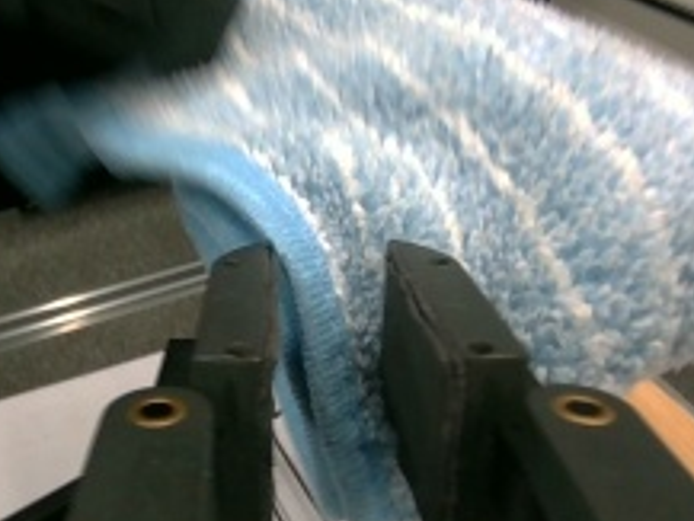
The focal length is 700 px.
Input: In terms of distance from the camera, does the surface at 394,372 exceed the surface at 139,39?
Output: no
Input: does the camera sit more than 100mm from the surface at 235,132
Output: yes
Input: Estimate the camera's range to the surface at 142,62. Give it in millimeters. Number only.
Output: 144
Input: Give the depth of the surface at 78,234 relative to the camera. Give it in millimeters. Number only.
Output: 1419
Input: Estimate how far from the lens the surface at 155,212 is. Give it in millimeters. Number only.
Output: 1502
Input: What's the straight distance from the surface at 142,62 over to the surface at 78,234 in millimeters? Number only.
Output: 1380
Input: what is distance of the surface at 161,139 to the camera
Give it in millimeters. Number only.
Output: 143
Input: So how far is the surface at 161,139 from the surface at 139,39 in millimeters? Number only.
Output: 21
